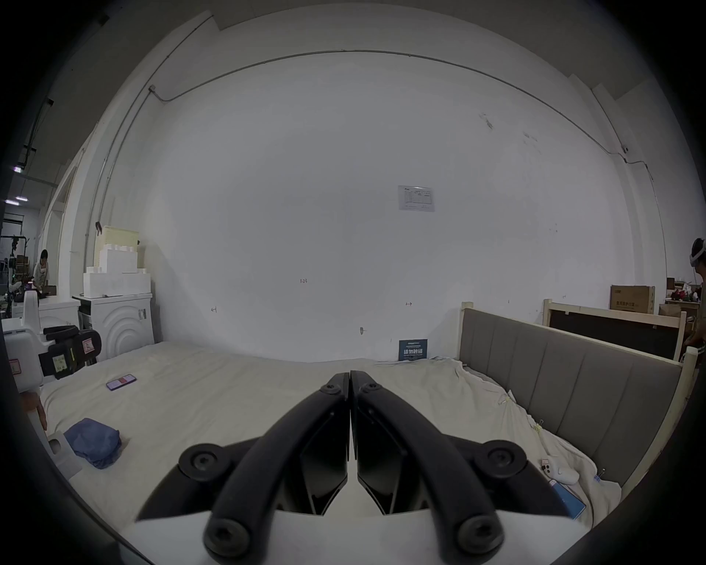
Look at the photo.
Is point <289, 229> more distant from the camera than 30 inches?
Yep.
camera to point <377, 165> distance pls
46.6 inches.
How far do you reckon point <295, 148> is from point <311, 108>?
15.5 inches.
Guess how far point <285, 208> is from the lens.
46.8 inches.
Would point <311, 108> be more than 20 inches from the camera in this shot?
Yep.
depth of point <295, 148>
46.5 inches.
